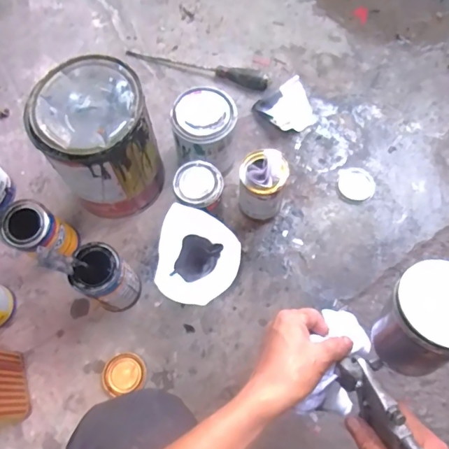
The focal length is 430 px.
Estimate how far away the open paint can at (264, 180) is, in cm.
69.0
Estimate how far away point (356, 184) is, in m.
0.757
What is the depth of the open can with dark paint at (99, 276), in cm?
64.4
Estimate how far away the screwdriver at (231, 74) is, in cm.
84.8
